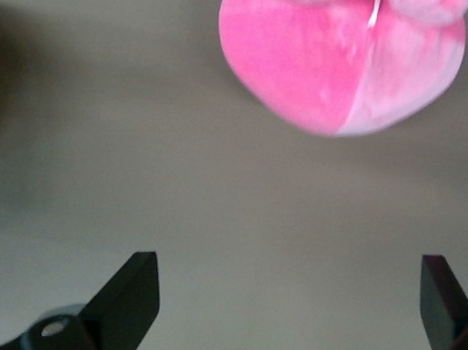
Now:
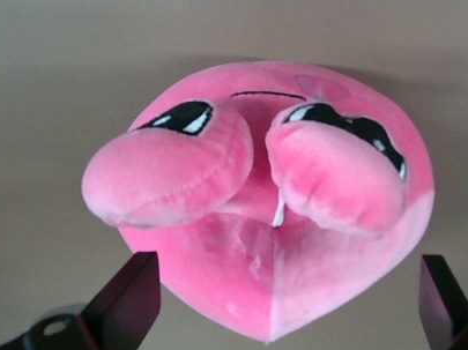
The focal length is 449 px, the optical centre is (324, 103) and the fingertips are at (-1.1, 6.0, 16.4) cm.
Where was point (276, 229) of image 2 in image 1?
[371, 27]
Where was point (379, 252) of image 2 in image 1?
[430, 67]
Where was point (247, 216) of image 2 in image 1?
[350, 17]
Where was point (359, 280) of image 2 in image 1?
[412, 90]
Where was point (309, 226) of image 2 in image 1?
[392, 30]
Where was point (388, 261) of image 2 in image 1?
[433, 81]
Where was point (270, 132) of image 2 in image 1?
out of view
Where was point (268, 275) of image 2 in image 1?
[359, 62]
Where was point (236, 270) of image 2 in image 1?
[336, 58]
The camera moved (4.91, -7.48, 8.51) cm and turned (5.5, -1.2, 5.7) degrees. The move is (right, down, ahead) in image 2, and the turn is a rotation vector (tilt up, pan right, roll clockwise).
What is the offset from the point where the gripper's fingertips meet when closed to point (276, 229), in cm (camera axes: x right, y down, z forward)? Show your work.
Match in image 1: (371, 27)
Lens distortion: small
With the camera's turn undone = (371, 27) rotated by (-5.5, 1.2, -5.7) degrees = (374, 66)
Parallax in y = 66 - 229 = -163 px
Pixels from centre = 66 - 103 = -37 px
Depth = (focal length * move down - pixels from centre * move ahead) / parallax = (449 * (-7.48) - (-37) * 8.51) / (-163) = (-3358.52 - (-314.87)) / (-163) = -3043.65 / (-163) = 18.7 cm
Right of the camera = (x - centre x) * depth / focal length = (276 - 324) * 18.7 / 449 = -2.0 cm
Down from the camera = (y - centre y) * depth / focal length = (229 - 103) * 18.7 / 449 = 5.2 cm
From the fingertips = (right, down, depth) - fingertips = (-2.0, 5.2, 18.7) - (-1.1, 6.0, 16.4) = (-0.9, -0.8, 2.3) cm
Would closing now pinch that exact spot? no
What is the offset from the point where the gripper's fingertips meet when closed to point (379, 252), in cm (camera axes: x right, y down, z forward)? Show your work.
Match in image 1: (430, 67)
Lens distortion: small
With the camera's turn undone = (430, 67) rotated by (-5.5, 1.2, -5.7) degrees = (438, 99)
Parallax in y = 99 - 252 = -153 px
Pixels from centre = 99 - 103 = -4 px
Depth = (focal length * move down - pixels from centre * move ahead) / parallax = (449 * (-7.48) - (-4) * 8.51) / (-153) = (-3358.52 - (-34.04)) / (-153) = -3324.48 / (-153) = 21.7 cm
Right of the camera = (x - centre x) * depth / focal length = (379 - 324) * 21.7 / 449 = 2.7 cm
Down from the camera = (y - centre y) * depth / focal length = (252 - 103) * 21.7 / 449 = 7.2 cm
From the fingertips = (right, down, depth) - fingertips = (2.7, 7.2, 21.7) - (-1.1, 6.0, 16.4) = (3.8, 1.2, 5.3) cm
Would closing now pinch that exact spot? no
